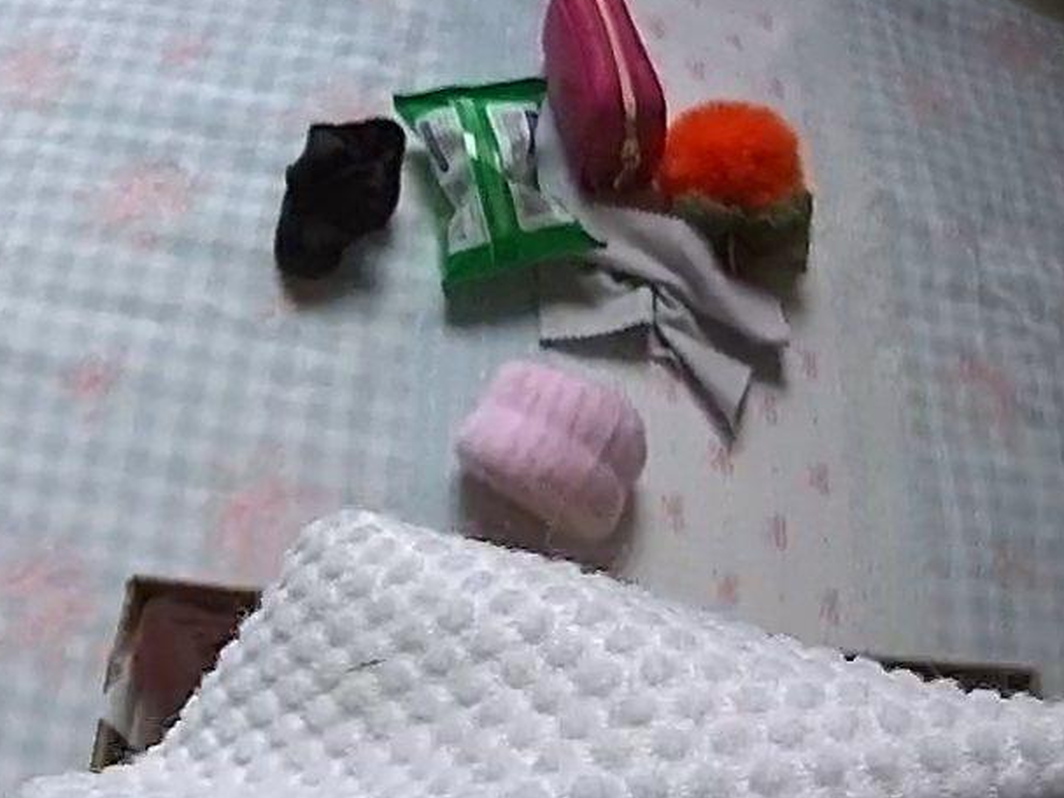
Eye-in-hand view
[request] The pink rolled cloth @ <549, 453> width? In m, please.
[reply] 0.073 m
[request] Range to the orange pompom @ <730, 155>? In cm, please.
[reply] 48.3 cm
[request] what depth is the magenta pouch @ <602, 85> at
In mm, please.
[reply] 478 mm
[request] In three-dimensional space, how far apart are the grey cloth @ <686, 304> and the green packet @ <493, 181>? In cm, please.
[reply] 10.8 cm
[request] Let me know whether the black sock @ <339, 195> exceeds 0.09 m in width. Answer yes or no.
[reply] No
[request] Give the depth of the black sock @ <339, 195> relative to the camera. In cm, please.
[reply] 45.7 cm
